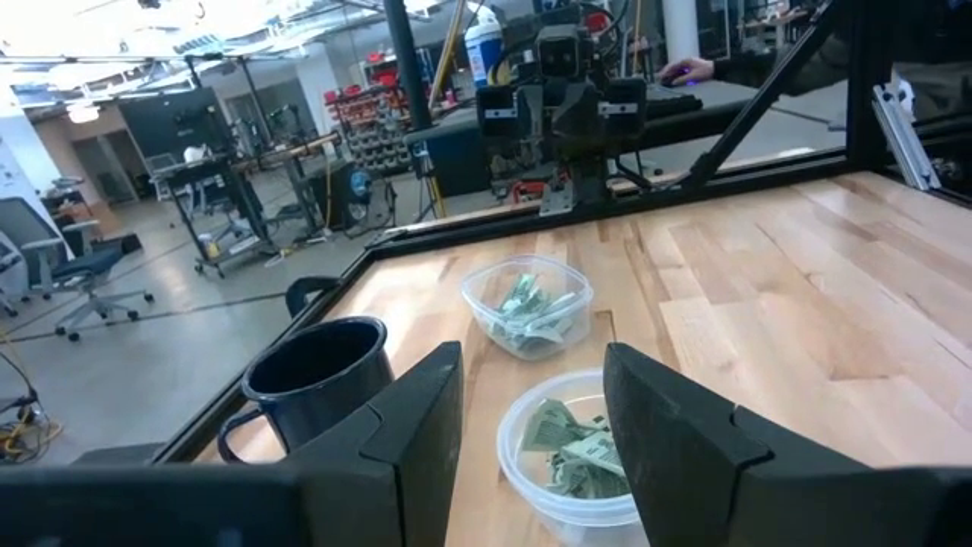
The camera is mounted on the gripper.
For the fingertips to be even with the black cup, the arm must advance 18.5 cm.
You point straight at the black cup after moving 13.2 cm to the left and 11.3 cm down.
